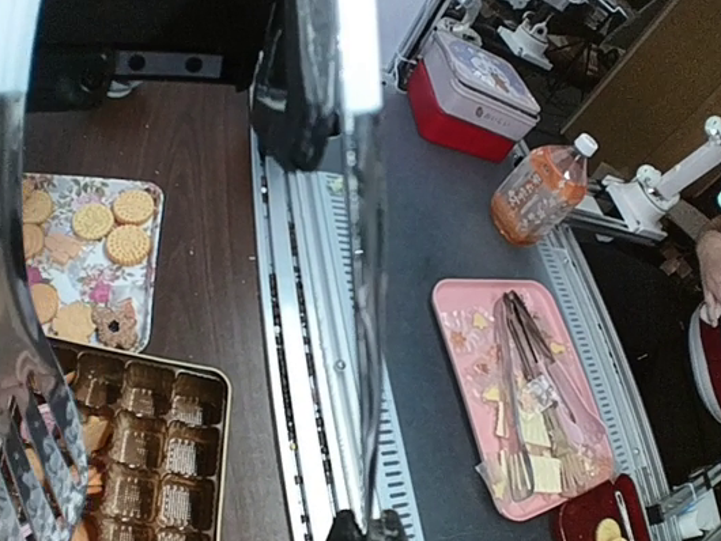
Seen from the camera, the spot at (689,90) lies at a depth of 77.7 in.
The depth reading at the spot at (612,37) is 129.5 in.
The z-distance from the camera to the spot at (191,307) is 17.3 in.
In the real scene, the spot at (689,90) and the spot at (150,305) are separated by 109.0 in, point to point.
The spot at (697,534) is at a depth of 19.8 in.
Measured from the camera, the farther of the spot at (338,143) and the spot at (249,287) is the spot at (338,143).
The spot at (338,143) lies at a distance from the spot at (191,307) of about 13.6 in.
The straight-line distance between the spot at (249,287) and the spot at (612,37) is 166.0 in.
